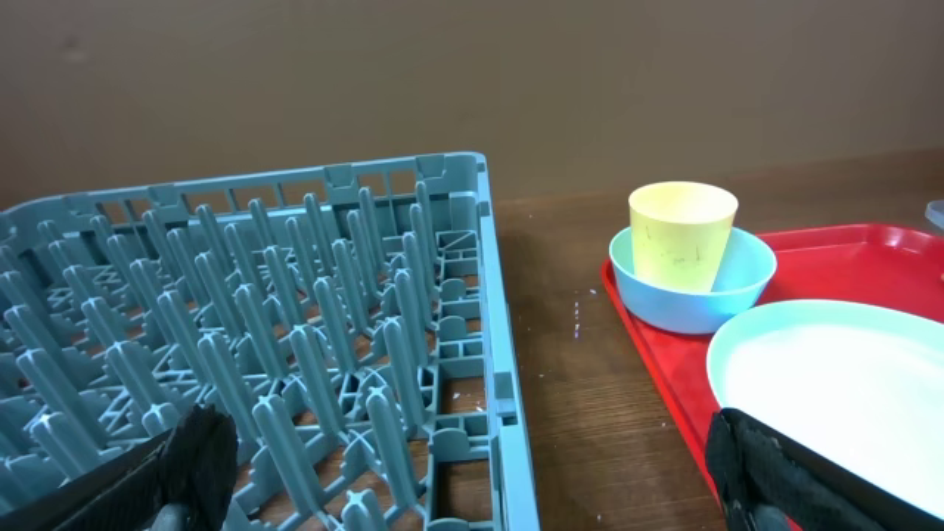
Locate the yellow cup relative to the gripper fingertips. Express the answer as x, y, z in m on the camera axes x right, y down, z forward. (0.157, -0.075, 0.265)
